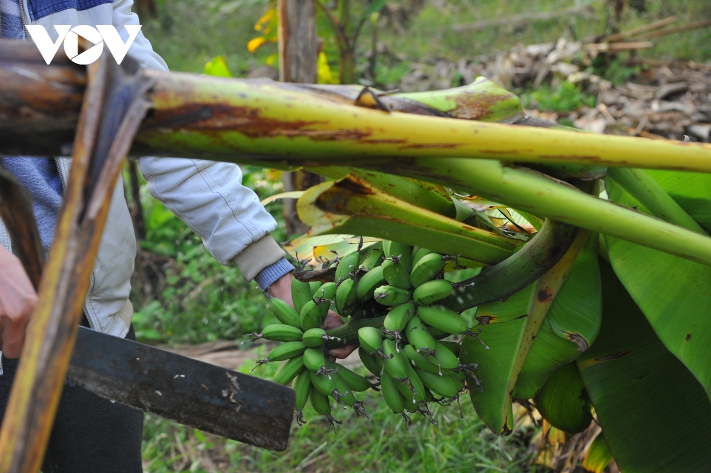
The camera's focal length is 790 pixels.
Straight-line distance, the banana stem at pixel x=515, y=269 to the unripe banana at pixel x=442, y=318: 0.16 m.
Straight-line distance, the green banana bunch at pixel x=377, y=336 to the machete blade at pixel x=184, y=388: 0.36 m.
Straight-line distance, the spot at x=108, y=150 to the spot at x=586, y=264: 0.89 m.
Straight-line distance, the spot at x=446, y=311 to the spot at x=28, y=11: 1.06 m.
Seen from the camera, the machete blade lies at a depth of 1.40 m.
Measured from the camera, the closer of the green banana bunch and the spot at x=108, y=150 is the spot at x=108, y=150.
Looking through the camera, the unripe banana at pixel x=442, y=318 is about 1.45 m away.
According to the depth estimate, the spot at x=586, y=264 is 1.46 m from the camera.
